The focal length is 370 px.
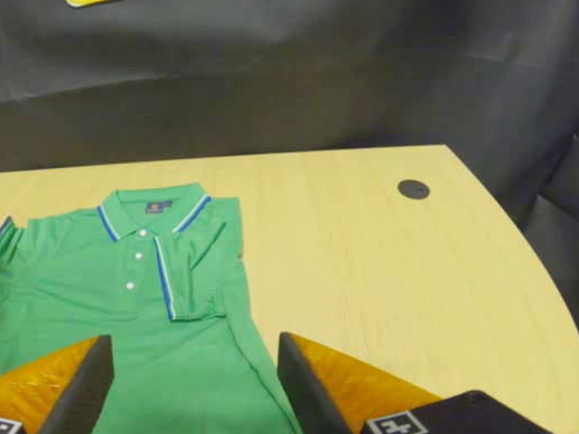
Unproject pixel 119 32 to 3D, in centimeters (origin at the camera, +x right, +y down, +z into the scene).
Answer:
(-25.6, -33.9, 45.4)

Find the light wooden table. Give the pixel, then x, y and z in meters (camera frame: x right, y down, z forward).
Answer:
(455, 278), at (0.220, 0.091, 0.419)

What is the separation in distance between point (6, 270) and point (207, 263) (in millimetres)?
291

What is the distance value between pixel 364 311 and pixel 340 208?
19.7cm

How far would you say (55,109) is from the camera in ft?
1.71

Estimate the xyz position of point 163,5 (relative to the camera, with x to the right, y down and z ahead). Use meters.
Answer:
(-0.174, -0.375, 0.437)

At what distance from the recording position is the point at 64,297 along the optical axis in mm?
352

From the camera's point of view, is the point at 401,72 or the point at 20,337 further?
the point at 401,72

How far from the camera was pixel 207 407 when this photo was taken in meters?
0.28

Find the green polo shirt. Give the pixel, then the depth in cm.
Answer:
(145, 400), 27.6 cm

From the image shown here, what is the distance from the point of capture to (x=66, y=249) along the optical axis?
16.50 inches

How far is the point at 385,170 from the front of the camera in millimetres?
619

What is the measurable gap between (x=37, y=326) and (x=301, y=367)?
353 mm

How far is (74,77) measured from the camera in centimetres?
48.9

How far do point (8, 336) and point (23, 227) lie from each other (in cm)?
24.8

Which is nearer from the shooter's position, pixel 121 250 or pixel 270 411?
pixel 270 411

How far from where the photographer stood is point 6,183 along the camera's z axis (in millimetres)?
562

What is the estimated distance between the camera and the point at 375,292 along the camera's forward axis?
16.03 inches

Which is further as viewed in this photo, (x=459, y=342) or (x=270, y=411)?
(x=459, y=342)
